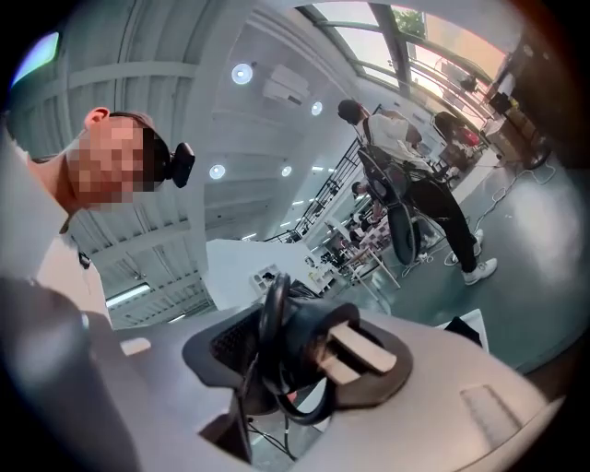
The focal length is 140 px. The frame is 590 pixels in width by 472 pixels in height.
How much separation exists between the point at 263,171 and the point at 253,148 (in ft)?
3.88

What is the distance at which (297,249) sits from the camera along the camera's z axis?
18.744 ft

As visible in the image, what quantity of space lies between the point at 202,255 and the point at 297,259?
348.9 centimetres

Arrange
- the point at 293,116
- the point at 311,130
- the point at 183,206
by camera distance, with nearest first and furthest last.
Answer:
the point at 183,206 → the point at 293,116 → the point at 311,130

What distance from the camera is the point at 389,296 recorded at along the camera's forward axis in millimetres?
1466

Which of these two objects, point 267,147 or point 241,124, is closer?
point 241,124

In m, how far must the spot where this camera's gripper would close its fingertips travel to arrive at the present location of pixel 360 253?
1.70

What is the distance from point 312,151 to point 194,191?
19.575 feet

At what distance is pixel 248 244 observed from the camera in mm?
4786

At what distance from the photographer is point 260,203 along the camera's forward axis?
7.08m

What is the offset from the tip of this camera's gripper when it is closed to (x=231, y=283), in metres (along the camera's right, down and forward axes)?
(-1.667, 1.246, 3.419)

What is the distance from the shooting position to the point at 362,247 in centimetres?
185.6

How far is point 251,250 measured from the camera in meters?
4.67

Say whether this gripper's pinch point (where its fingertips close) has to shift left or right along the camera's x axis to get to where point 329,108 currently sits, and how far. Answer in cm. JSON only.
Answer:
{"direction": "right", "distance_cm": 144.2}

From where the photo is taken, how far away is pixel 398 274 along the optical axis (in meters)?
1.71

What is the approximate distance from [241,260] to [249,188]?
333.9 cm

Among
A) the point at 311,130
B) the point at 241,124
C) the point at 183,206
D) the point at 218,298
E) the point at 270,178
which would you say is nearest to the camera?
the point at 183,206

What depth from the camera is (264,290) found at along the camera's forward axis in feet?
12.39

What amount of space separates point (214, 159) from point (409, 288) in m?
5.60

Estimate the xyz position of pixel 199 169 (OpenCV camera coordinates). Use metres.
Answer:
(-0.987, -0.701, 1.232)

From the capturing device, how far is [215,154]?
3.76 meters

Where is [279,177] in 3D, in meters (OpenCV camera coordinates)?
(-0.666, -2.834, 6.495)

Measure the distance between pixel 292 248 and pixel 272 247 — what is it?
88.7 centimetres

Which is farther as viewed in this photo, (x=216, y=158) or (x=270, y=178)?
(x=270, y=178)

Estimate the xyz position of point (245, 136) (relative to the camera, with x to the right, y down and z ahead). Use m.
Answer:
(-1.580, -3.274, 3.944)

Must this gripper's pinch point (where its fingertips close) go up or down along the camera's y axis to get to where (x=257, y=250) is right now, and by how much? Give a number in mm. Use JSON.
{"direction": "down", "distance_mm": 457}

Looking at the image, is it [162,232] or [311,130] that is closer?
[162,232]
